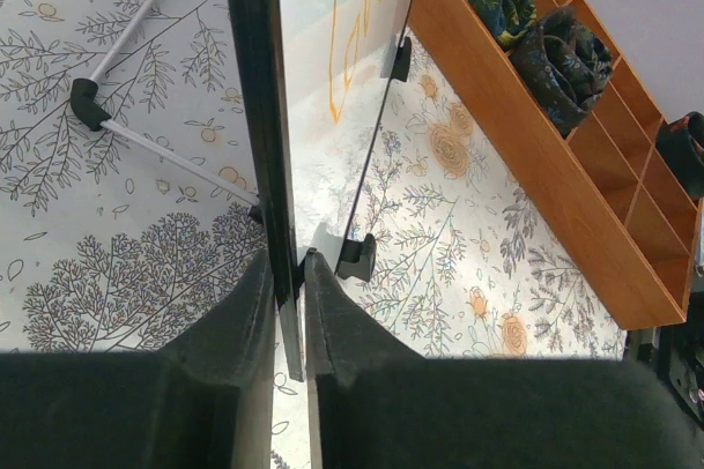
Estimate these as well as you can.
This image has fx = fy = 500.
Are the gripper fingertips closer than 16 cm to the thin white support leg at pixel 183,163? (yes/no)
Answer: Yes
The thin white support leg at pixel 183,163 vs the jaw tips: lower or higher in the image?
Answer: Higher
